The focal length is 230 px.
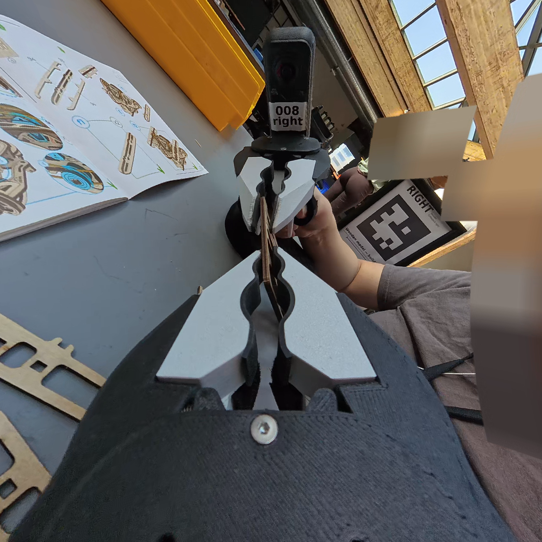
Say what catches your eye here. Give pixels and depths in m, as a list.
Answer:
- cut-out plywood sheet [44,372]: 0.091 m
- open instruction booklet [73,132]: 0.163 m
- grey table [123,270]: 0.143 m

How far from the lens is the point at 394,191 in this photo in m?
0.685

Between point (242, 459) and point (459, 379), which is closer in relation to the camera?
point (242, 459)

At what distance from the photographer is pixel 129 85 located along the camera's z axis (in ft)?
0.854

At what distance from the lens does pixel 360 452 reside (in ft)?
0.153

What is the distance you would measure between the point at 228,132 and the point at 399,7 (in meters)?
7.311

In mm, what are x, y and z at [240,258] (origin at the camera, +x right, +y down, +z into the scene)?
(-34, -14, 255)

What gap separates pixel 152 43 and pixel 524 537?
0.708 metres

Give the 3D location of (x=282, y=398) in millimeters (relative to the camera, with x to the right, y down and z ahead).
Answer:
(10, 106, 189)

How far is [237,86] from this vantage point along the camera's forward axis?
0.369 meters

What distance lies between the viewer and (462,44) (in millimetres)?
2931

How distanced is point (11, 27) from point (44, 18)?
0.271 feet

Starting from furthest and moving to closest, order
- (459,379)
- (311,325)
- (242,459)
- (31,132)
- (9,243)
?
(459,379) > (31,132) > (9,243) > (311,325) > (242,459)

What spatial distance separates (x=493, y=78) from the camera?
3.088 metres

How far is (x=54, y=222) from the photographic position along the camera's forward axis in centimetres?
12.4

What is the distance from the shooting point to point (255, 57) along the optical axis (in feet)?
4.510

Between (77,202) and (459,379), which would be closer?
(77,202)

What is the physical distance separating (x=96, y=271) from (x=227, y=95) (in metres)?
0.386
